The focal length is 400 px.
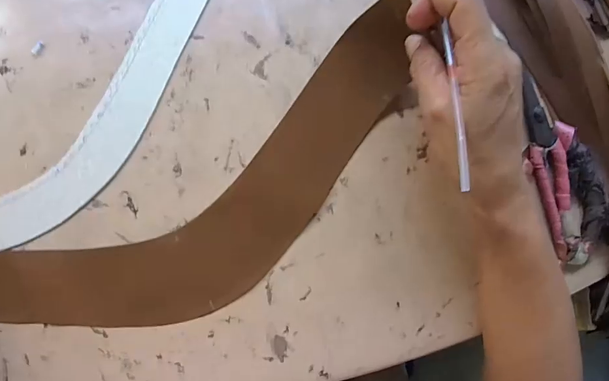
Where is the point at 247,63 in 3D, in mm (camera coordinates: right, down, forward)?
(-31, -75, 224)

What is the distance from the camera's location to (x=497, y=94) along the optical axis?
0.17m

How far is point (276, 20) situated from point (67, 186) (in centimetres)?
15.8

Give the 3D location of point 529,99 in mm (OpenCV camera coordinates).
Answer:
(163, -67, 250)

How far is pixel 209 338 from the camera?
21.9 cm

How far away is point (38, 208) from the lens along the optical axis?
7.78 inches

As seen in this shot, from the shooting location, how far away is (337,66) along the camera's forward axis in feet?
0.74

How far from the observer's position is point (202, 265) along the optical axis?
0.22 m

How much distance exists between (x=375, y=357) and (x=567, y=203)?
18.1cm

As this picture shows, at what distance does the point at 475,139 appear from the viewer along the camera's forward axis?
0.576 ft

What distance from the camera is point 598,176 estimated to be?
0.843 feet

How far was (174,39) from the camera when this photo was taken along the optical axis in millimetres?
215

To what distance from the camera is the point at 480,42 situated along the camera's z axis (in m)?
0.16

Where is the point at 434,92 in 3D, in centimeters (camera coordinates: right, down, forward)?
(6.5, -4.8, 18.7)
